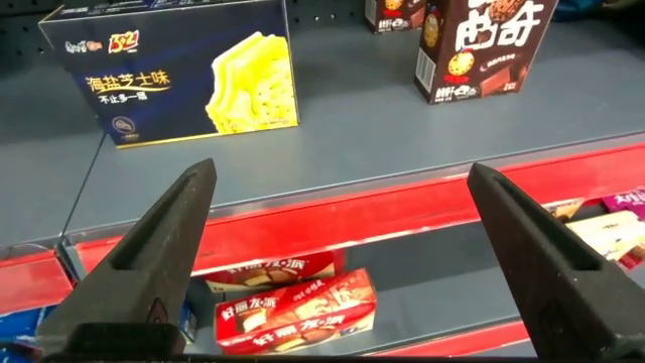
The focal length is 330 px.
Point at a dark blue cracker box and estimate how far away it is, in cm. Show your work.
Position in the image: (177, 75)
Edges: (73, 78), (290, 54)
Size in the image = sqrt((290 - 73)**2 + (78 - 54)**2) = 218 px
True size ~ 15.7 cm
Depth = focal length * true size / size in the image = 330 * 15.7 / 218 = 23.8 cm
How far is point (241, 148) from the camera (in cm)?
27.1
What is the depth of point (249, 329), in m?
0.472
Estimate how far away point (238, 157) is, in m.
0.264
